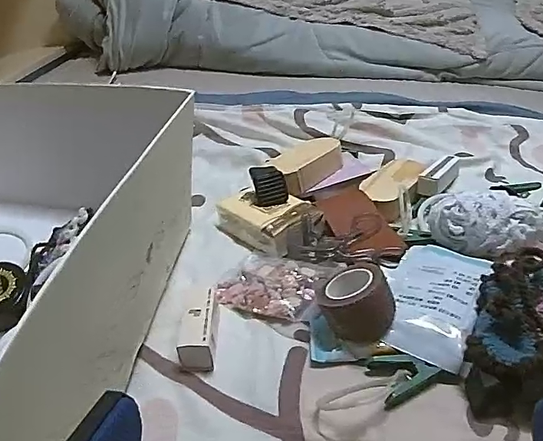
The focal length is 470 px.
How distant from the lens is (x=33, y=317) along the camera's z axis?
136 millimetres

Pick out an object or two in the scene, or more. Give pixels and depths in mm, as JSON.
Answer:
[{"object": "white shoe box", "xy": [106, 273], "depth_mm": 201}]

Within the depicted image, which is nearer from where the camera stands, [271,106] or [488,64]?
[271,106]

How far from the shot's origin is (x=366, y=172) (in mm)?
419

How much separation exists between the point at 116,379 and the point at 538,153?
0.492 metres

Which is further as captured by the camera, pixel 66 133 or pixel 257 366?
pixel 66 133

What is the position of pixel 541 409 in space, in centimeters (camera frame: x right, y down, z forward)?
(6.3, 4.4, 9.1)

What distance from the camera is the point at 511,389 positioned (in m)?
0.209

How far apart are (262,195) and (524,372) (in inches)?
9.03

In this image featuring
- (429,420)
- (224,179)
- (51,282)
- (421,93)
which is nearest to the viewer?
(51,282)

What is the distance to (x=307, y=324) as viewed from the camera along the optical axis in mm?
281

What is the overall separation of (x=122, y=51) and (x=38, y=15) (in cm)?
34.4

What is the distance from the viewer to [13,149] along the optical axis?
1.207 feet

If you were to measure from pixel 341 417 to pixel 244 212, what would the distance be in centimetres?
18.2

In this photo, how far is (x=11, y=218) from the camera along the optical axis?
0.373 metres

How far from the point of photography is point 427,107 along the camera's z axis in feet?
1.765

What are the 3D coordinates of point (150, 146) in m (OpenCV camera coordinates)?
(-0.064, -0.039, 0.242)

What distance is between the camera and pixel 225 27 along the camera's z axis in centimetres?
78.0
